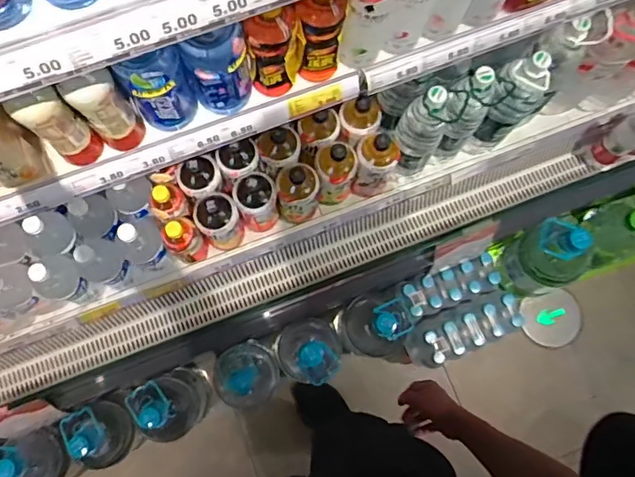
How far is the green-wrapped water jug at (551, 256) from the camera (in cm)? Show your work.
Endpoints: (501, 283), (591, 234)
True size: about 25.4 cm
Size in the image = sqrt((591 - 501)^2 + (283 - 234)^2) = 102 px
Focal length: about 510 px
Depth = focal length * true size / size in the image = 510 * 25.4 / 102 = 127.0 cm
